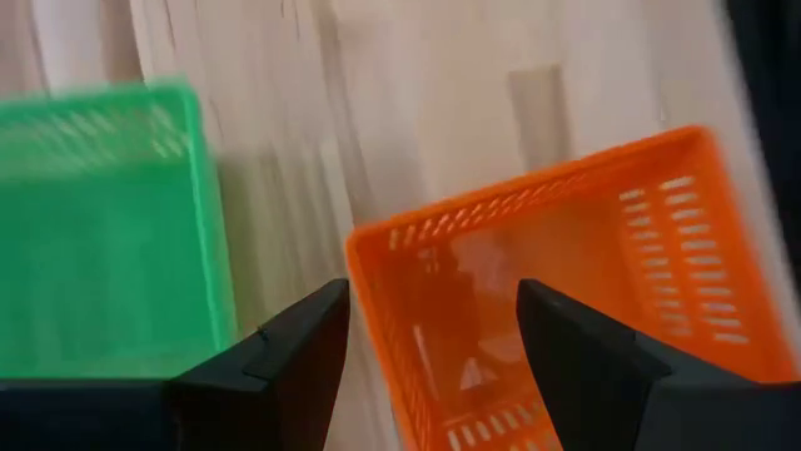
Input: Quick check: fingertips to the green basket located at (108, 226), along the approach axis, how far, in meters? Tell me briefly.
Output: 0.095m forward.
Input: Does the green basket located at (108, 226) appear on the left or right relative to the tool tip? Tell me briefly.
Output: From what I can see, left.
